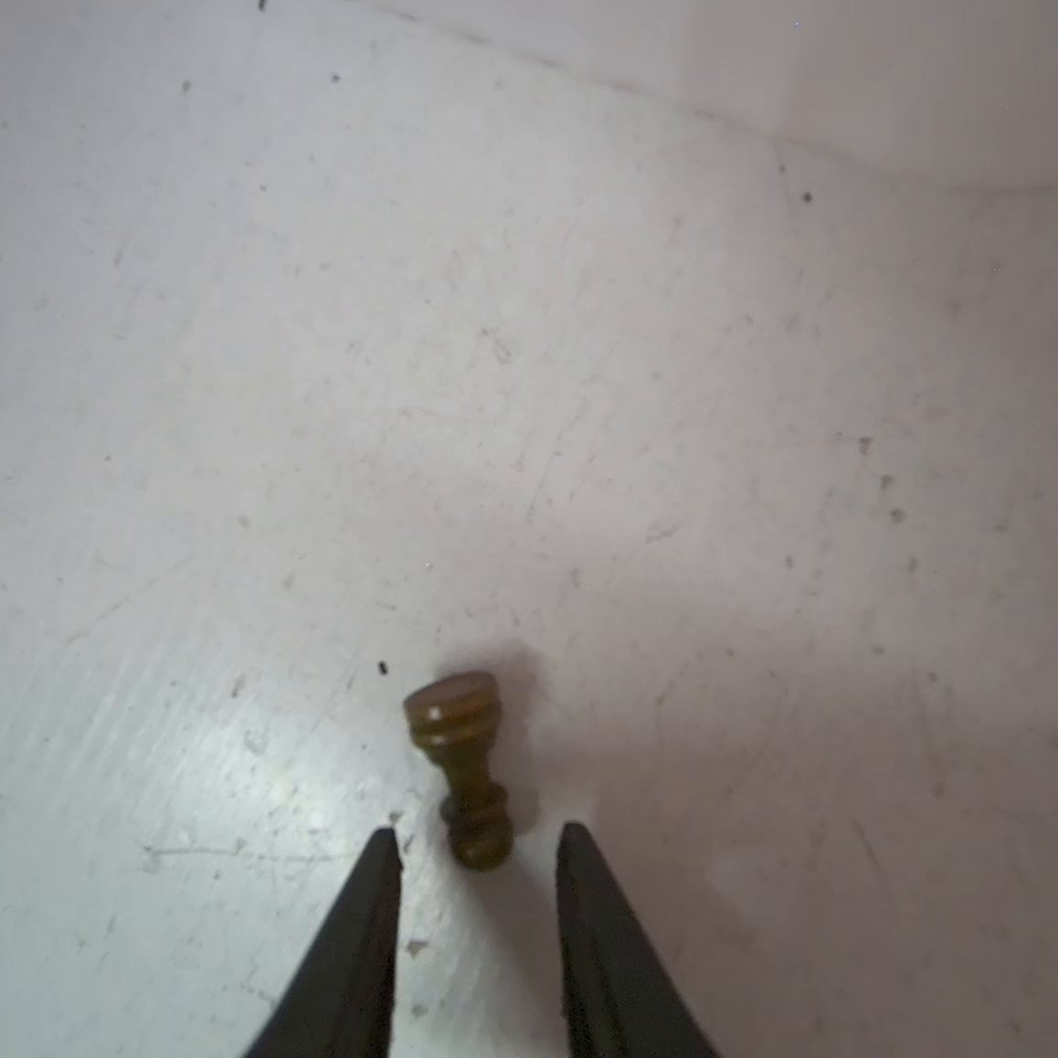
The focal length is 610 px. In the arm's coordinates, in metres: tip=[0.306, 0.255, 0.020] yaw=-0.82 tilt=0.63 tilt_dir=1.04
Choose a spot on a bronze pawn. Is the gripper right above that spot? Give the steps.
Bronze pawn: at (467, 770)
Spot straight below the gripper: (493, 843)
Error right in the picture ~ -0.004 m
Error up in the picture ~ 0.012 m
Picture right, in the arm's axes = (cos(yaw), sin(yaw)) = (cos(-0.82), sin(-0.82)) = (0.682, -0.731)
Picture up, in the arm's axes = (-sin(yaw), cos(yaw)) = (0.731, 0.682)
Move = error right * picture right + error up * picture up = -0.004 * (0.682, -0.731) + 0.012 * (0.731, 0.682) = (0.006, 0.011) m
Goal = tip + move = (0.306, 0.255) + (0.006, 0.011) = (0.312, 0.266) m
Distance to move = sqrt(0.006**2 + 0.011**2) = 0.013 m
Lined up (within 0.02 m)? 0.013 < 0.02, so yes
